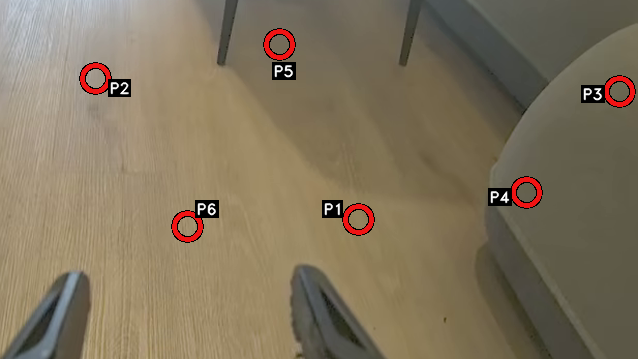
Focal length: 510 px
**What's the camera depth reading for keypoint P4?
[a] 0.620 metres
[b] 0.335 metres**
a

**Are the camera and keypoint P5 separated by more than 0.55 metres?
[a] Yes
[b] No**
a

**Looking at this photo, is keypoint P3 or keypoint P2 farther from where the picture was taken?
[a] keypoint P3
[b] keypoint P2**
b

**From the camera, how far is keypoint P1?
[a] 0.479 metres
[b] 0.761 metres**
b

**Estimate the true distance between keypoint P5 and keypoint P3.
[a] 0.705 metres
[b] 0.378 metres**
a

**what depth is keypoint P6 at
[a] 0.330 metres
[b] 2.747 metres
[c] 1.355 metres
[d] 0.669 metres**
d

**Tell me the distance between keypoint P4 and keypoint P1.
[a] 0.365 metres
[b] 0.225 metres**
b

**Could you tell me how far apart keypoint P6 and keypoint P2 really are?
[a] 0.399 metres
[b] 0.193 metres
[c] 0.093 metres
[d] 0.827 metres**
a

